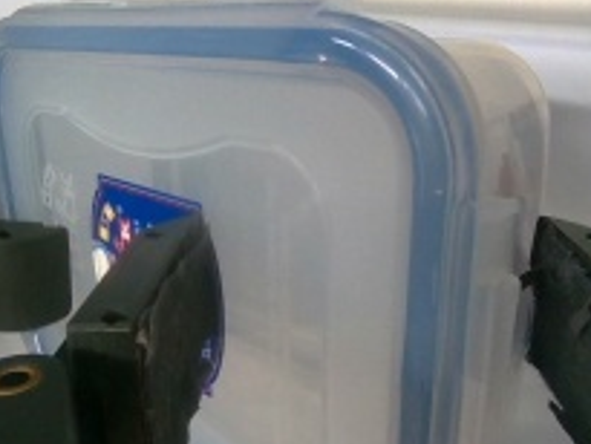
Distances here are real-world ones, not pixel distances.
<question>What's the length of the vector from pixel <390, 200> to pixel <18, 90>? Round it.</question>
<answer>Just about 10cm.</answer>
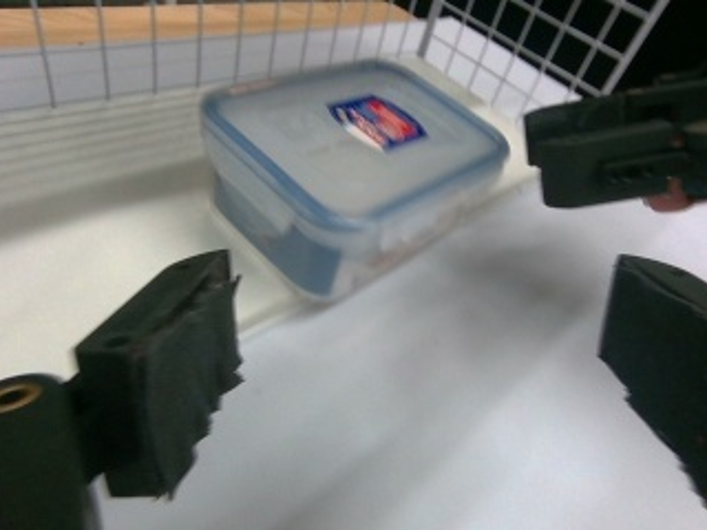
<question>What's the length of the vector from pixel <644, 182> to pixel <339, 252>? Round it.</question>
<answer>Just about 10cm.</answer>
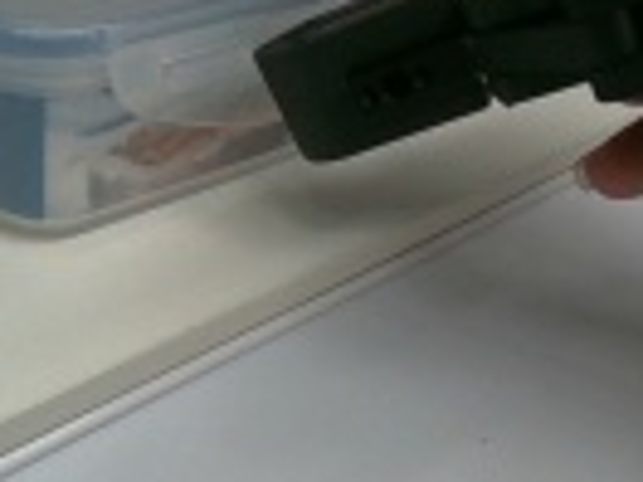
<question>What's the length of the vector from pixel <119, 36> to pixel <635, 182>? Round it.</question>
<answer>Just about 11cm.</answer>
